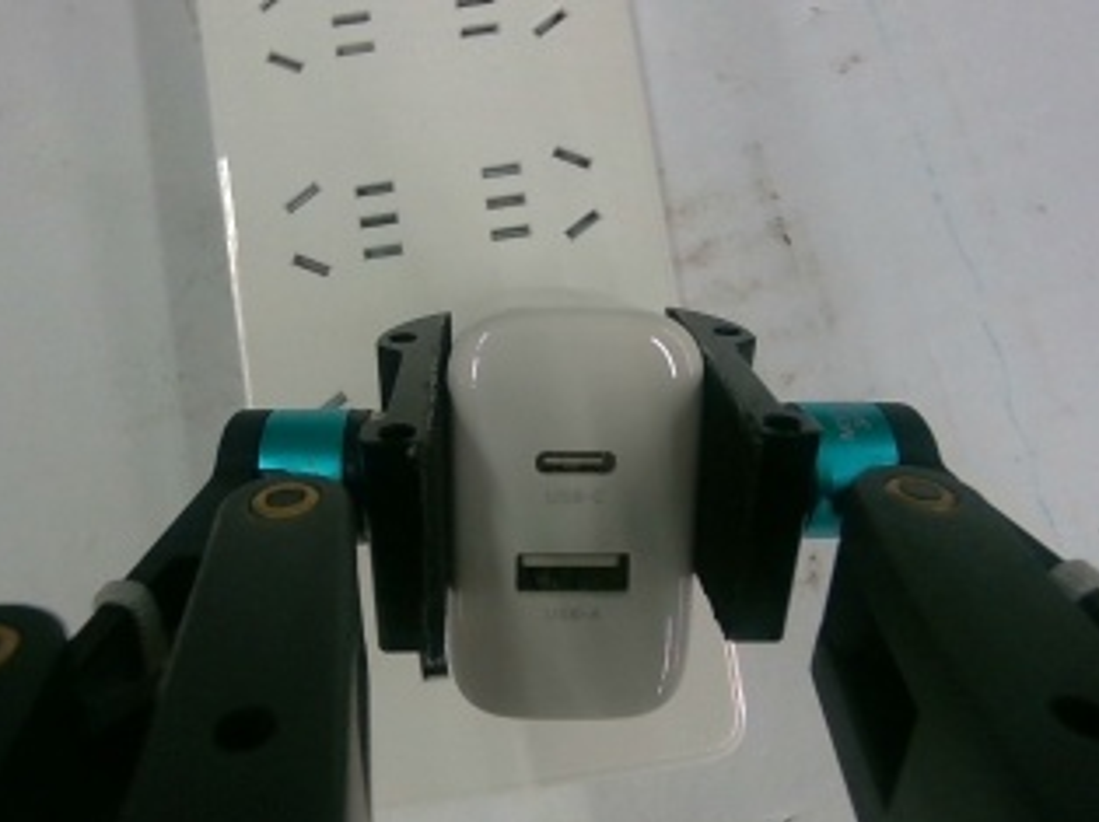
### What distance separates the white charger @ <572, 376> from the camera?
90 mm

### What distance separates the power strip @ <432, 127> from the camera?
150 mm

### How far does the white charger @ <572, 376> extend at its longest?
54 mm

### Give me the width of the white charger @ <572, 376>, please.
29 mm

